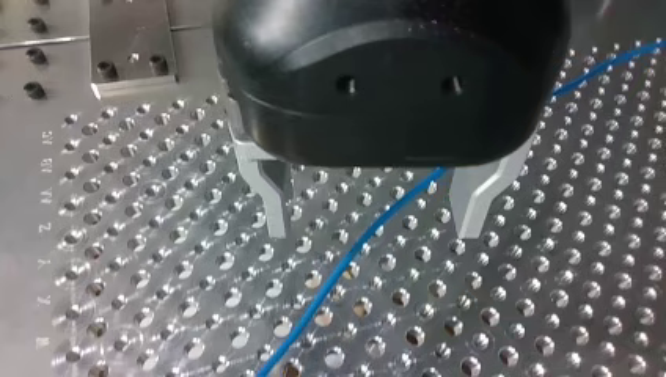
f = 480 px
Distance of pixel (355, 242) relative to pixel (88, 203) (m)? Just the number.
0.14
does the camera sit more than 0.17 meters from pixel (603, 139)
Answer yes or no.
yes
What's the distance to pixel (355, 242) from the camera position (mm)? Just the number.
252
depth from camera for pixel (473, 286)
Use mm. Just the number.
245
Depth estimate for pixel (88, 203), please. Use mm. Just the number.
249
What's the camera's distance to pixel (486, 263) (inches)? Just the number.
10
